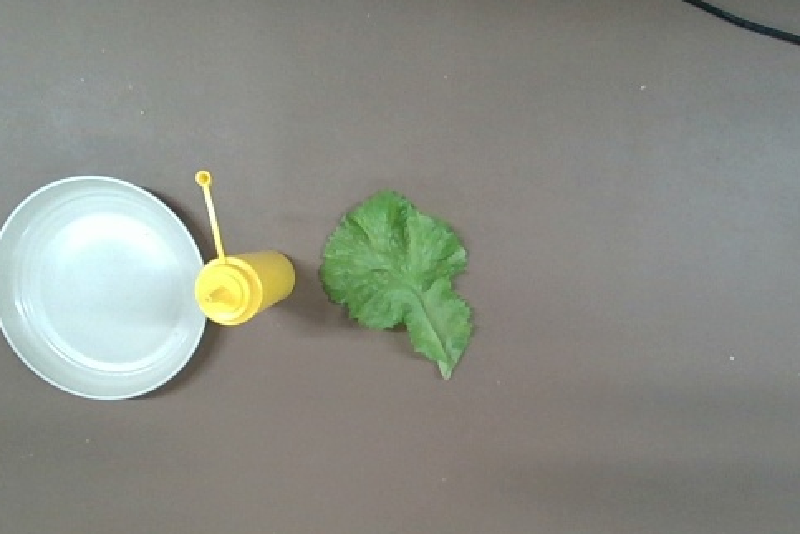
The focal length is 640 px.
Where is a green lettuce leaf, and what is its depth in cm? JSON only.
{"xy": [395, 257], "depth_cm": 56.0}
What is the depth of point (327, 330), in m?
0.59
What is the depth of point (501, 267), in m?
0.57
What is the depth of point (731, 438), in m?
0.59
